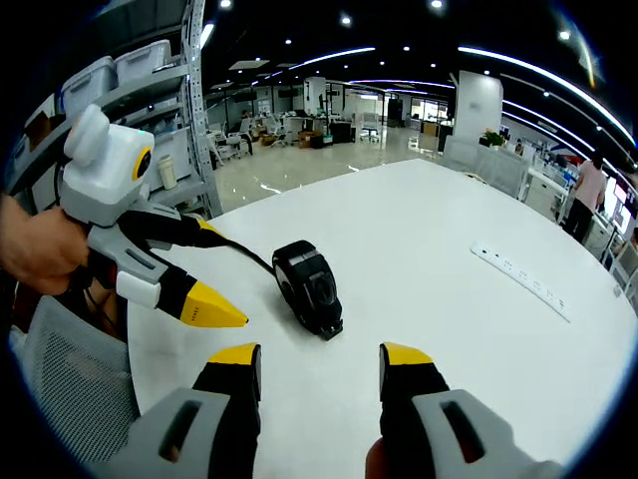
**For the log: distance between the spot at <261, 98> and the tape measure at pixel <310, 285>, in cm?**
distance from the spot at <261, 98> to the tape measure at pixel <310, 285> is roughly 663 centimetres

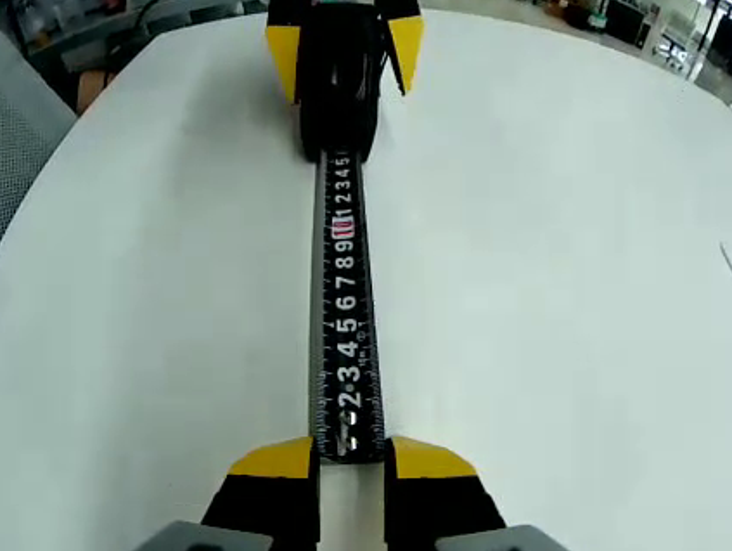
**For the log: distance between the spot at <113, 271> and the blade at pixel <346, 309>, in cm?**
distance from the spot at <113, 271> to the blade at pixel <346, 309> is roughly 13 centimetres

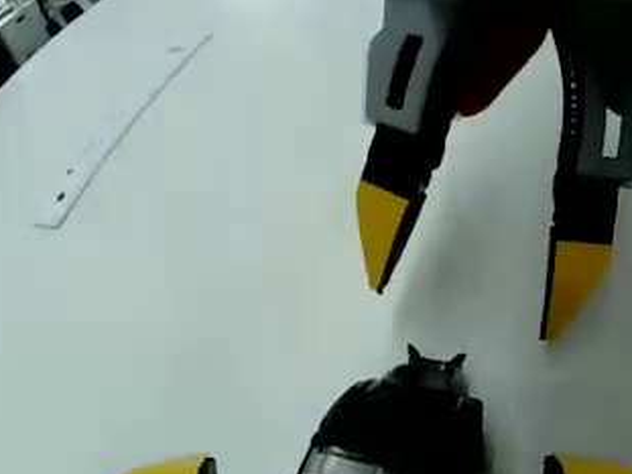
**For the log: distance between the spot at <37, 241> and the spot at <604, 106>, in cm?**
distance from the spot at <37, 241> to the spot at <604, 106> is roughly 40 centimetres

